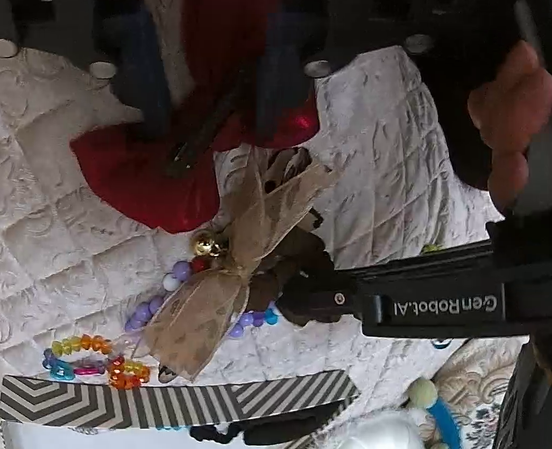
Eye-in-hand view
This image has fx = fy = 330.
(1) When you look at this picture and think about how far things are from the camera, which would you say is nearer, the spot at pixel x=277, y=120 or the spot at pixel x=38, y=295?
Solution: The spot at pixel x=277, y=120.
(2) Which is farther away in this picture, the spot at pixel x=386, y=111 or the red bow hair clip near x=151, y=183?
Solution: The spot at pixel x=386, y=111.
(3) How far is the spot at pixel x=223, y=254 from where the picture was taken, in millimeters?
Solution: 146mm.
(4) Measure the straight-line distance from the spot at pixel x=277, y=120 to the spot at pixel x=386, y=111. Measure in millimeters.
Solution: 100mm.
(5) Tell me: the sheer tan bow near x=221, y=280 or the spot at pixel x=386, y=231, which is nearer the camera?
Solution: The sheer tan bow near x=221, y=280.
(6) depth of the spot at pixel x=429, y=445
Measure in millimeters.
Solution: 587mm.
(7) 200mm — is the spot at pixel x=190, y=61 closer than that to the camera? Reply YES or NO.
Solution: YES.
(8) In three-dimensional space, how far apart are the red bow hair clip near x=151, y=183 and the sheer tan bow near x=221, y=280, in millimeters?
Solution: 48mm.
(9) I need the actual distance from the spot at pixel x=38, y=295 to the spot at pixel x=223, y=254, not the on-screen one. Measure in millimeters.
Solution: 100mm.
